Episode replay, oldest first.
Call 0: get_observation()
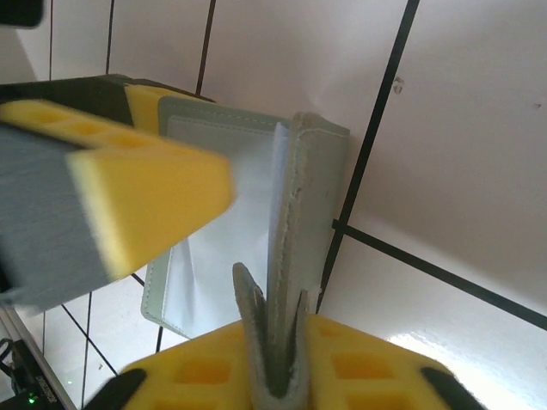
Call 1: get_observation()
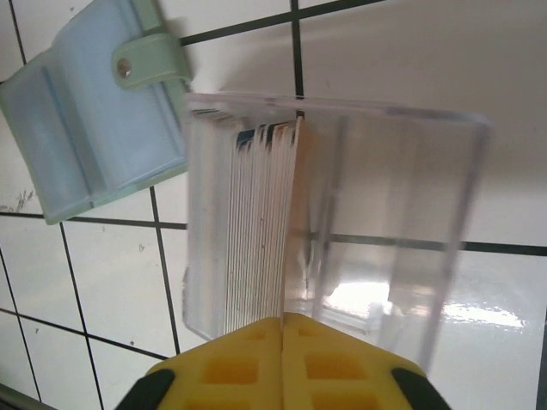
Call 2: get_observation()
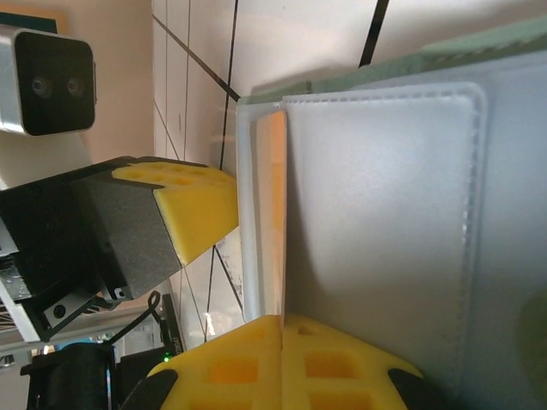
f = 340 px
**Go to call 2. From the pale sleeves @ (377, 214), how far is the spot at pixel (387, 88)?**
2.6 centimetres

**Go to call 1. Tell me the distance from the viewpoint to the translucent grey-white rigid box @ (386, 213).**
14.9 centimetres

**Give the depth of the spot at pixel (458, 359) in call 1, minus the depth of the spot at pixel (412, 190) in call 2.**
8.5 centimetres

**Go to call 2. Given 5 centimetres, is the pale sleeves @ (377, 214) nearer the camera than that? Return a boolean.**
false

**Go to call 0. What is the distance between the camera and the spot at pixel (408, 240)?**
12.1 centimetres

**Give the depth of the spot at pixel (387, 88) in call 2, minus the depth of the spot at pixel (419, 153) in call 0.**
-4.9 centimetres

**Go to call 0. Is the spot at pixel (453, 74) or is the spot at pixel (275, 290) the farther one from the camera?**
the spot at pixel (453, 74)

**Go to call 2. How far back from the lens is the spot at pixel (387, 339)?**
7.3 centimetres

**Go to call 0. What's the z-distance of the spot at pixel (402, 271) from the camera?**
12.3 centimetres

